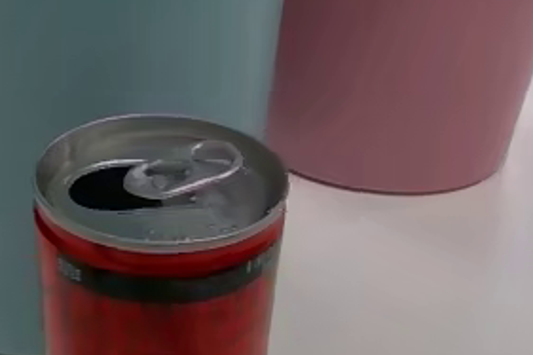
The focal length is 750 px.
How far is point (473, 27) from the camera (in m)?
0.306
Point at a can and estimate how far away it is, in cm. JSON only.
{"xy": [160, 270], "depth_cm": 13.6}
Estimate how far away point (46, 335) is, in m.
0.162
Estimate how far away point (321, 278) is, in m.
0.299
